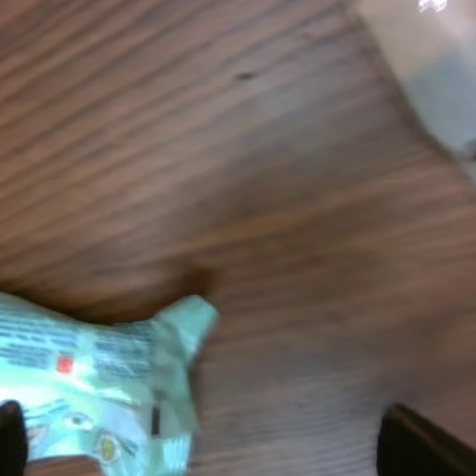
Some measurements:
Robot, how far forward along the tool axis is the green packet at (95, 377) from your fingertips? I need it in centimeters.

6.1 centimeters.

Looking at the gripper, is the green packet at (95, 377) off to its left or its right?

Left.

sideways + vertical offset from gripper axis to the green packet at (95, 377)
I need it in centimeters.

Left: 3.7 centimeters; down: 3.7 centimeters.

